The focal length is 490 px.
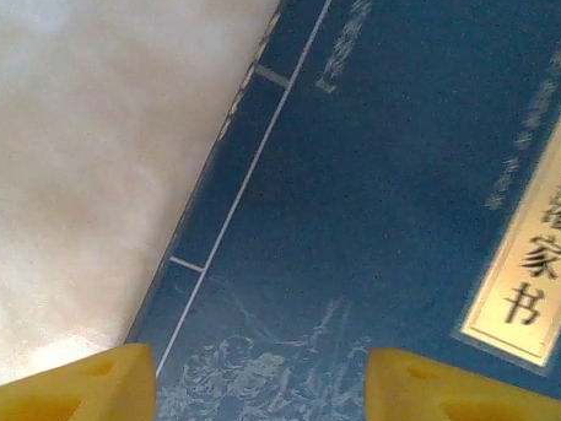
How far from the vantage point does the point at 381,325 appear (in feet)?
0.451

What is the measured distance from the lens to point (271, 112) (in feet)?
0.380

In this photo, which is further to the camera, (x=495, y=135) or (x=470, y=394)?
(x=495, y=135)

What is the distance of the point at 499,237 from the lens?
14.4 centimetres

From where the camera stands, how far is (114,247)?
12.0 cm

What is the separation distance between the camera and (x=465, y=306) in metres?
0.145

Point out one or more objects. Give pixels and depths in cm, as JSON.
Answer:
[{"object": "book cover", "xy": [400, 203], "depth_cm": 13.2}]

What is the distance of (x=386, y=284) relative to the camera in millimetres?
136

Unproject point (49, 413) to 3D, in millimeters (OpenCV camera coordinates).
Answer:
(-35, 31, 72)

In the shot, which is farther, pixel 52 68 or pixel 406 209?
pixel 406 209

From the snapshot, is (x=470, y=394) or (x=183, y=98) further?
(x=183, y=98)

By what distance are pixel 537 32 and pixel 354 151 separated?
0.065 meters

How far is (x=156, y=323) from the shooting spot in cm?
11.7

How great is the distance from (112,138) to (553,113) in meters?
0.123

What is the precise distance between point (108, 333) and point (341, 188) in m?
0.071

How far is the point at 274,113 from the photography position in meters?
0.116

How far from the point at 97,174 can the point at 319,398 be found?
3.34 inches

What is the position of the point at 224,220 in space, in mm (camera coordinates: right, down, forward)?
(-14, 2, 117)
